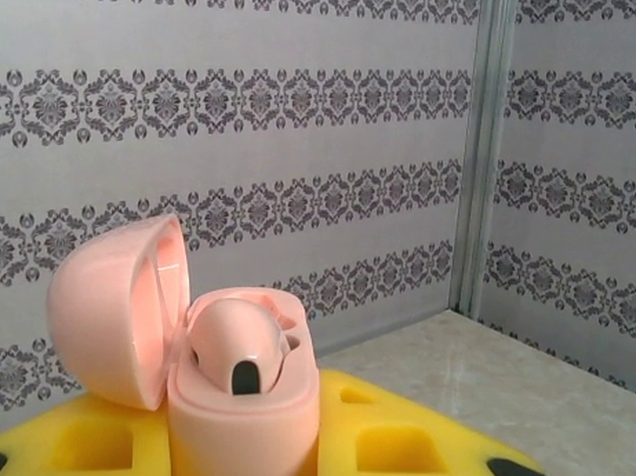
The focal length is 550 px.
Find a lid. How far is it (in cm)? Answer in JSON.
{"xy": [117, 302], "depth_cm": 6.6}
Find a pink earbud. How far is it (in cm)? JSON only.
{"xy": [240, 346], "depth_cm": 6.8}
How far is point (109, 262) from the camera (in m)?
0.071
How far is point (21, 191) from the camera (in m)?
0.515
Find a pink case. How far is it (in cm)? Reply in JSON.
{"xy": [130, 337], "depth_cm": 6.5}
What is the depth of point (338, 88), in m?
0.692
